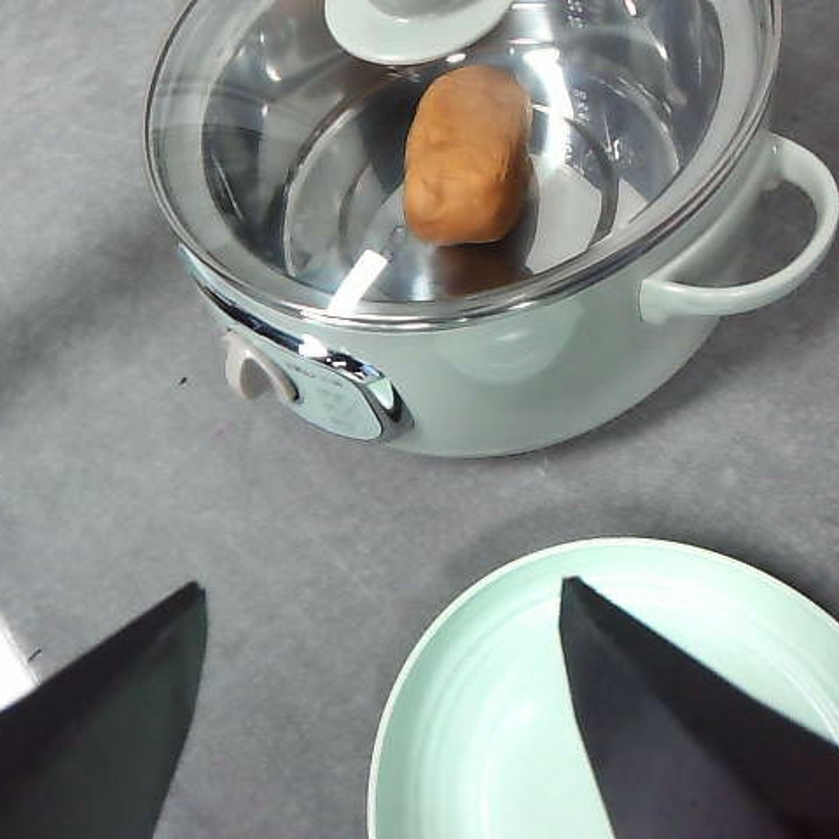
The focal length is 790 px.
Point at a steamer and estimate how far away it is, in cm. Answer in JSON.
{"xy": [506, 334], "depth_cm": 26.6}
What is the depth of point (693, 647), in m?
0.320
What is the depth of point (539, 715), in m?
0.325
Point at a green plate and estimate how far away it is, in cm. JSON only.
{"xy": [506, 701], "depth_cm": 32.9}
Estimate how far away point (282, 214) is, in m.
0.406
